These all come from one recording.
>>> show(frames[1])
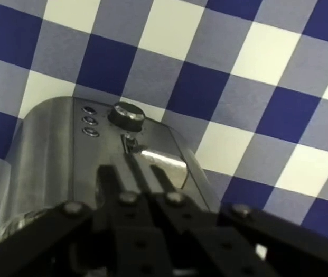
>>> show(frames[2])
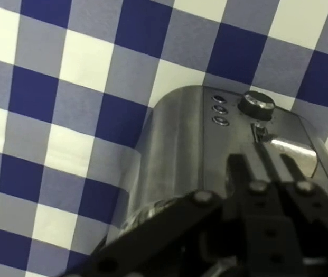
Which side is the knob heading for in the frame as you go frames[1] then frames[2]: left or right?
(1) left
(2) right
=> (2)
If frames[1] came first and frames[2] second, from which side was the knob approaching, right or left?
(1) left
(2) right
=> (1)
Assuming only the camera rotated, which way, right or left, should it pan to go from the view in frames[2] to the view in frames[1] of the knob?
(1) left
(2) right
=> (2)
